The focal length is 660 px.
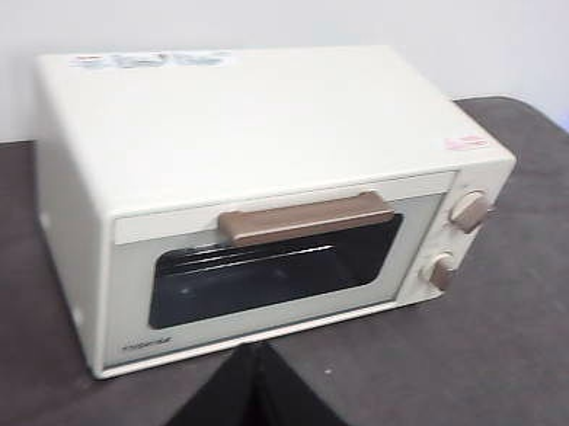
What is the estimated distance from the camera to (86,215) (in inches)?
17.58

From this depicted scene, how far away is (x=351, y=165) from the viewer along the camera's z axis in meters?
0.510

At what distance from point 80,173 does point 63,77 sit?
0.115 m

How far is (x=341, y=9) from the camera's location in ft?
2.897

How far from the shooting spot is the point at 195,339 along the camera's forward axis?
0.551 m

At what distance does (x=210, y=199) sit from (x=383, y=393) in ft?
0.909

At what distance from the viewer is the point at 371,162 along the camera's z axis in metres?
0.520

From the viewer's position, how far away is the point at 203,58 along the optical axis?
0.593 m

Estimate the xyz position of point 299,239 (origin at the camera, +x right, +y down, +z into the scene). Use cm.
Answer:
(1.2, 2.1, 52.4)

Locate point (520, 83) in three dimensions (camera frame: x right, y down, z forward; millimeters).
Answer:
(409, -225, 1180)

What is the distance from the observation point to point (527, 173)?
980 millimetres

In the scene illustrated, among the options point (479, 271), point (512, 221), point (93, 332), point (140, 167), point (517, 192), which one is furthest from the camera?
point (517, 192)

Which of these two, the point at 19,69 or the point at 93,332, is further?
the point at 19,69

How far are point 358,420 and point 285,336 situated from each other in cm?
10.7

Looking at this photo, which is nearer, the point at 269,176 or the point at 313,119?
the point at 269,176

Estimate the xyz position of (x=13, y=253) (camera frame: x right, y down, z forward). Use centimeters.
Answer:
(-26.7, 4.0, 64.0)

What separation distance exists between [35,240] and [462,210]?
414mm

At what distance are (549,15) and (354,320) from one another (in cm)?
69.5

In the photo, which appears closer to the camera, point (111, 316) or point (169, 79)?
point (111, 316)

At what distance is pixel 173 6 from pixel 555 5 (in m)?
0.646

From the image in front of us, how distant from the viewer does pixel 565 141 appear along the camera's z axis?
108.8 centimetres

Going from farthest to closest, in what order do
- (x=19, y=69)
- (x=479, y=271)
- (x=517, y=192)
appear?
(x=517, y=192), (x=479, y=271), (x=19, y=69)

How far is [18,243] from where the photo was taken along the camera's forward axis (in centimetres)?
65.2
